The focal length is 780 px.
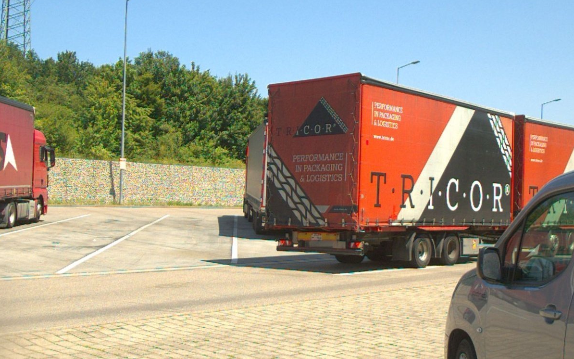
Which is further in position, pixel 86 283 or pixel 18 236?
pixel 18 236

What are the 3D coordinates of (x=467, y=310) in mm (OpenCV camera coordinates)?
(1236, 851, 5348)

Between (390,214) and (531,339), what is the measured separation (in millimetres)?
13109

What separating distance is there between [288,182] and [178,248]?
5861 mm

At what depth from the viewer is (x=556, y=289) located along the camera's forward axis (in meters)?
4.07

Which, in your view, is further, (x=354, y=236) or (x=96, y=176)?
(x=96, y=176)

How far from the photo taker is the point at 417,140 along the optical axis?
18.3 m

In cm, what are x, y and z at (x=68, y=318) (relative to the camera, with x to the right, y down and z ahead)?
(-267, 161, 932)

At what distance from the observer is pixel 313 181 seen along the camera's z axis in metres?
16.8

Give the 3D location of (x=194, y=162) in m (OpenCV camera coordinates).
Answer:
(-6.64, -1.17, 55.56)

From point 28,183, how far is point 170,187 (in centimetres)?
2438

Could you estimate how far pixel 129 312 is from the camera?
9.95 metres

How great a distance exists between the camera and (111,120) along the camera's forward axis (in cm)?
5066

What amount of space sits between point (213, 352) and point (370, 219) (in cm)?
1003

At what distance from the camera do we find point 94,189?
46.8 m

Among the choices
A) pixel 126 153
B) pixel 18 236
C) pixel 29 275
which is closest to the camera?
pixel 29 275

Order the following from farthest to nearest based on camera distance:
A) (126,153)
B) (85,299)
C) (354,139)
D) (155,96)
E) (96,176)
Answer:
(155,96) → (126,153) → (96,176) → (354,139) → (85,299)

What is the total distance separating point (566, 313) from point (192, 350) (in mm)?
3999

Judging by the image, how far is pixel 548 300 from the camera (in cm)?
416

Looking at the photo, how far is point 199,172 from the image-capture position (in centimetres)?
5349

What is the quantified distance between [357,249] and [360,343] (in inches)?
397

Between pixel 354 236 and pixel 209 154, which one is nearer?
pixel 354 236

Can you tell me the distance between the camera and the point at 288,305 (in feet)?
32.9
